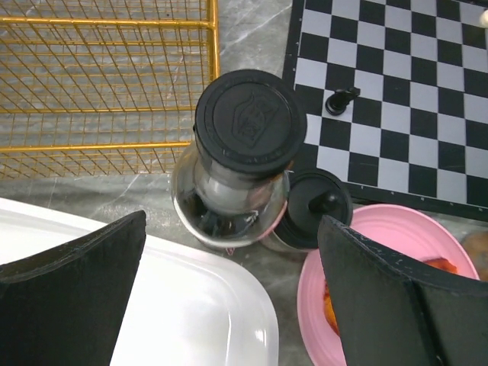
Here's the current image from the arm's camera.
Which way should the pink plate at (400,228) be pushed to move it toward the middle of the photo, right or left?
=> left
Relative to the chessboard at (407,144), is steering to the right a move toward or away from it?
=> toward
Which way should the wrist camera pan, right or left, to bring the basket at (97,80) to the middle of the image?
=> left
